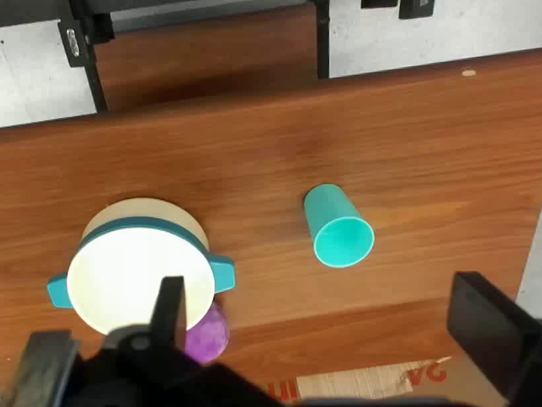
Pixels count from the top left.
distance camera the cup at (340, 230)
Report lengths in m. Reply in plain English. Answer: The camera sees the cup at (340, 230) at a depth of 0.411 m.
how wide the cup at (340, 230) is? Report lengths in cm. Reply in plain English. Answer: The physical width of the cup at (340, 230) comes out to 4.5 cm.
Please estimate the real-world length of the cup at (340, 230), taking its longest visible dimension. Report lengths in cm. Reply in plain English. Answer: The longest visible dimension of the cup at (340, 230) is 7.5 cm.
